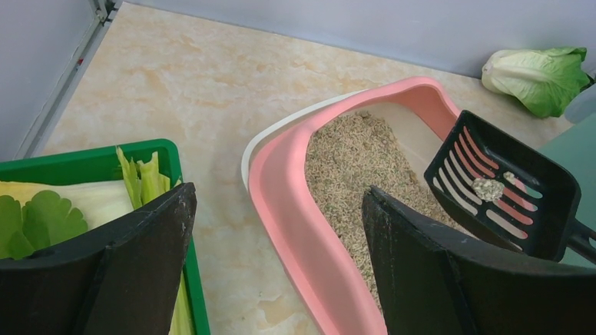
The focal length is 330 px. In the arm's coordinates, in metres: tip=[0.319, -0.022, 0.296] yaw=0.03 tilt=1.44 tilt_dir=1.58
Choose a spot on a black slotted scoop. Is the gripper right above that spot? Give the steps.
Black slotted scoop: at (527, 223)
Going straight down, the gripper lands at: (233, 296)
Offset right in the picture: about 0.230 m
Offset up in the picture: about 0.035 m
Picture right, in the arm's axes = (cos(yaw), sin(yaw)) = (cos(0.03), sin(0.03)) = (1.000, 0.030)
Picture up, in the arm's axes = (-sin(yaw), cos(yaw)) = (-0.030, 1.000)
Move = offset right * picture right + offset up * picture up = 0.230 * (1.000, 0.030) + 0.035 * (-0.030, 1.000) = (0.229, 0.042) m
New position = tip + move = (0.319, -0.022) + (0.229, 0.042) = (0.548, 0.020) m
Length of the move = sqrt(0.229^2 + 0.042^2) = 0.233 m
Lined up (within 0.02 m)? 0.233 >= 0.02, so no
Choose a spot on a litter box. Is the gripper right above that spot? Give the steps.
Litter box: at (412, 102)
Going straight down, the gripper lands at: (233, 296)
Offset right in the picture: about 0.208 m
Offset up in the picture: about 0.224 m
Picture right, in the arm's axes = (cos(yaw), sin(yaw)) = (cos(0.03), sin(0.03)) = (1.000, 0.030)
Picture up, in the arm's axes = (-sin(yaw), cos(yaw)) = (-0.030, 1.000)
Move = offset right * picture right + offset up * picture up = 0.208 * (1.000, 0.030) + 0.224 * (-0.030, 1.000) = (0.201, 0.230) m
New position = tip + move = (0.319, -0.022) + (0.201, 0.230) = (0.520, 0.208) m
Length of the move = sqrt(0.201^2 + 0.230^2) = 0.305 m
Lined up (within 0.02 m)? 0.305 >= 0.02, so no
